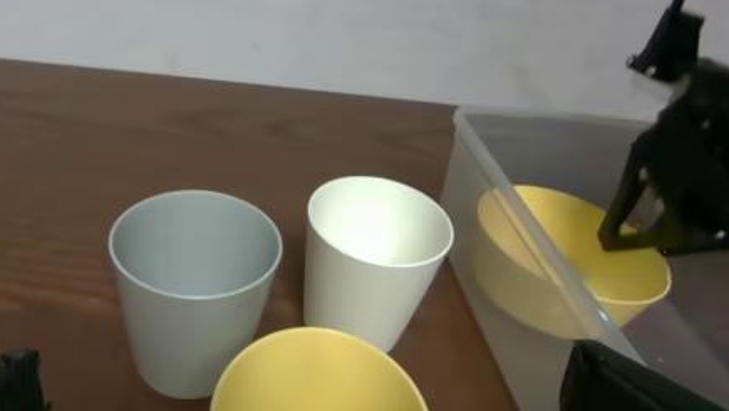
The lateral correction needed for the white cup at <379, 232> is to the right.
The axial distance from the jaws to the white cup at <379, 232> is 20.5 centimetres.
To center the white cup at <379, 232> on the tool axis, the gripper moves 5.1 centimetres to the right and 9.7 centimetres down.
